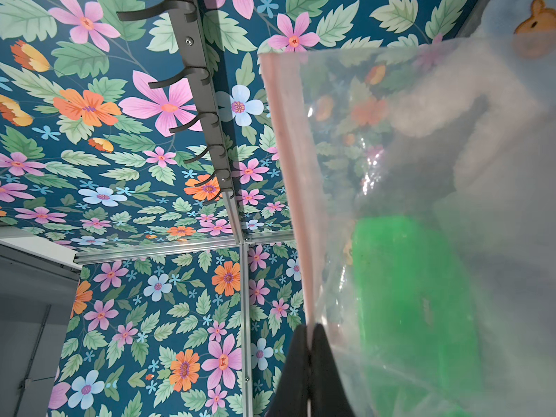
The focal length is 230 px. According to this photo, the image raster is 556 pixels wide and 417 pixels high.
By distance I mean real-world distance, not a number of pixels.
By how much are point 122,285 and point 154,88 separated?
0.818 metres

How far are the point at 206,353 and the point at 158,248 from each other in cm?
39.2

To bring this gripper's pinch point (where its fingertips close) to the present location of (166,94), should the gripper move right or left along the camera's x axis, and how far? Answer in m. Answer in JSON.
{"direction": "left", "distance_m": 0.193}

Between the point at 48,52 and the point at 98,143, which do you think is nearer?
the point at 48,52

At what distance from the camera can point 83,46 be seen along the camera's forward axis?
0.336 meters

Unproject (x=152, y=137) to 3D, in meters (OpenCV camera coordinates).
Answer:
(-0.239, -0.128, 0.480)

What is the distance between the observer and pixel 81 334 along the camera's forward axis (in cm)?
85.9

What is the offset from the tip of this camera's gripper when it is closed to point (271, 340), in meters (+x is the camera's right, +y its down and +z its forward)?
(-0.029, 0.393, 0.762)

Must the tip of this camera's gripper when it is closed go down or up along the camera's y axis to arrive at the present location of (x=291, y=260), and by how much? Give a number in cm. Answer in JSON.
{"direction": "down", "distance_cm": 14.8}

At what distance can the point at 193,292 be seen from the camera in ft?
2.977

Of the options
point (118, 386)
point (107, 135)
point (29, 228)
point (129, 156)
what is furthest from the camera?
point (118, 386)

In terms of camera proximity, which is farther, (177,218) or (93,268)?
(93,268)

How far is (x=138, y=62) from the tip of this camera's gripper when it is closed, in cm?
41.6

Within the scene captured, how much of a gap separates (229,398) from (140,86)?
2.792 ft

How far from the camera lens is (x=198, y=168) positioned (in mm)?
571

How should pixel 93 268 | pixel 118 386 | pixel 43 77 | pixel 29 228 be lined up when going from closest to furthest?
pixel 43 77 → pixel 29 228 → pixel 118 386 → pixel 93 268

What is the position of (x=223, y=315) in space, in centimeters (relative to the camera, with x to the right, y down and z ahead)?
(-18.6, 35.9, 87.9)

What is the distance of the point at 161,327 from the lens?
34.06 inches

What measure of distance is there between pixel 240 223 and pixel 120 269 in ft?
1.559

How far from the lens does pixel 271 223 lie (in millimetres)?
915

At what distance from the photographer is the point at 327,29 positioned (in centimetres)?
32.5

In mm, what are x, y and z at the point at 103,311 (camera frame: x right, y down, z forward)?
(-588, 328, 881)

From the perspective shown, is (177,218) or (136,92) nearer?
(136,92)

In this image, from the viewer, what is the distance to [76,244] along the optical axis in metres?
0.844

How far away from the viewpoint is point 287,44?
1.129 feet

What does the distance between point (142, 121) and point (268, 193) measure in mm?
359

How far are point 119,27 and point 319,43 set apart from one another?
26.5 centimetres
